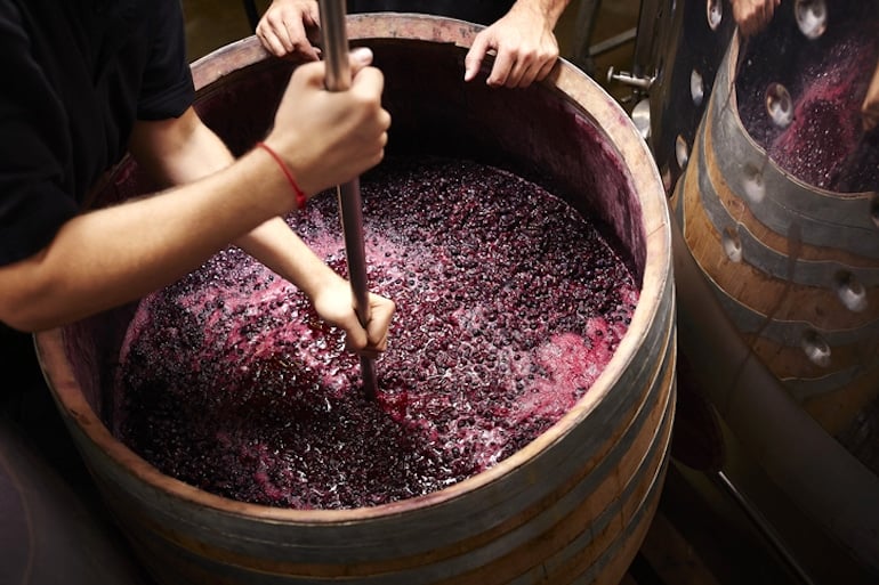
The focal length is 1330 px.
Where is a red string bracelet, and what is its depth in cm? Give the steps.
Pixel: (288, 175)
Edges: (265, 143), (304, 208)
Size in the image = √((304 − 265)² + (208 − 143)²) = 76 px
Actual size ≈ 6.7 cm
Distance from the camera = focal length × actual size ÷ size in the image = 1330 × 6.7 ÷ 76 = 117.2 cm
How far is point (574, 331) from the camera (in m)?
1.584
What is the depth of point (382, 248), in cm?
172.2
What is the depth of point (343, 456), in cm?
147.9
